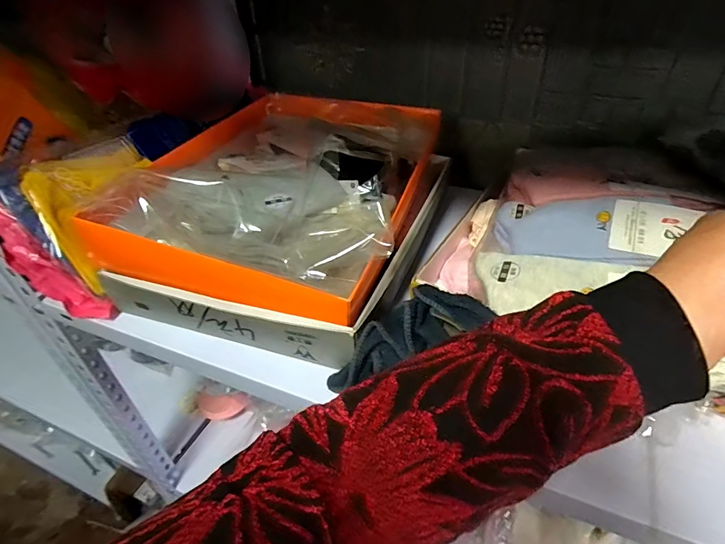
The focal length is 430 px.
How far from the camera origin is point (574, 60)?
53.0 cm

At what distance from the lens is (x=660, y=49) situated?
1.610ft

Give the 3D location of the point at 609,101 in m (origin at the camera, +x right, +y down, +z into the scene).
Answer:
(0.320, -0.220, 0.540)

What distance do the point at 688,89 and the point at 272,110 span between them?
52.0cm

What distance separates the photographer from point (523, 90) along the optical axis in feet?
1.878

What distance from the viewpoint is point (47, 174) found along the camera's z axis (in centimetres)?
40.0

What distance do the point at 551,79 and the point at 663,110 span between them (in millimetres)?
139

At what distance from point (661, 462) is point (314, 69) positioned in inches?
26.39

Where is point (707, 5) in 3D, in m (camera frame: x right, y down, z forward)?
(0.375, -0.290, 0.453)

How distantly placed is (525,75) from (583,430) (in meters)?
0.509

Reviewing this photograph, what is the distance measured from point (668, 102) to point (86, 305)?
2.283 ft

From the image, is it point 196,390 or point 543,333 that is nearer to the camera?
point 543,333

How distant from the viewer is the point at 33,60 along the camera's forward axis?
49.9 cm

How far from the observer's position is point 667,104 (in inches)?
20.19

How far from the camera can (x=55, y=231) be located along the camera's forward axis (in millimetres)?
380

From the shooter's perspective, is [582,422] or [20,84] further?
[20,84]

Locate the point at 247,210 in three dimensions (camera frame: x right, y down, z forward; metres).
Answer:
(-0.101, -0.054, 0.381)

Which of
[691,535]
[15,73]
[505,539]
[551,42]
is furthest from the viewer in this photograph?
[505,539]

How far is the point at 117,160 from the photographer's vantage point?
463mm

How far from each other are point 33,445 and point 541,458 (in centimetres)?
166.7

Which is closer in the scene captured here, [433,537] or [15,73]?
[433,537]

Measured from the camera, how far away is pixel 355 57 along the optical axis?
0.648 meters

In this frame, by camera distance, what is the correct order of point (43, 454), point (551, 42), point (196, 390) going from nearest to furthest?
point (551, 42) < point (196, 390) < point (43, 454)
